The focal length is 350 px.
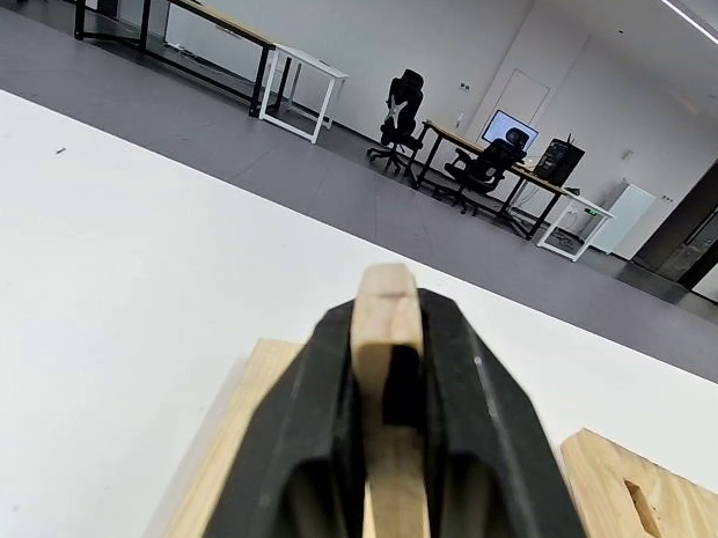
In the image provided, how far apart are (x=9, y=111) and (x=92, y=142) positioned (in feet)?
0.285

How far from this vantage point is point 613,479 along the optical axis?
0.715 ft

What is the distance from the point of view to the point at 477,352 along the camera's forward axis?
0.209ft

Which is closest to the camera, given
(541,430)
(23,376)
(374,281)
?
(541,430)

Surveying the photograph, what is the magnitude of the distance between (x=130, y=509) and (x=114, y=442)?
33 mm

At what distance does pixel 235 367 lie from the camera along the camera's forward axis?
0.230 meters

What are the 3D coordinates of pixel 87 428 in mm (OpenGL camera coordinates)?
(-128, -76, -164)

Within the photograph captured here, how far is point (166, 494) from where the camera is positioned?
0.154 metres

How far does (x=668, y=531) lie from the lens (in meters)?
0.194

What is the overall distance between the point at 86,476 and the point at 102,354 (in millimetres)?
71

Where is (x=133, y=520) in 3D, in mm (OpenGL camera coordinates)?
(-94, -105, -142)

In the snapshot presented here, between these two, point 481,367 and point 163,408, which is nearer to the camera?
point 481,367

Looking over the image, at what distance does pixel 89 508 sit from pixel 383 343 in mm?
164

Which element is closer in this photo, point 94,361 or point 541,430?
point 541,430

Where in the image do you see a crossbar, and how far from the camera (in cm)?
(389, 376), 6.3 cm

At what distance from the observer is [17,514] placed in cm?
12.8

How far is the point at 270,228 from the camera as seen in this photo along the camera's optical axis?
0.399 meters

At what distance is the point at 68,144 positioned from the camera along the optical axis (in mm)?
376
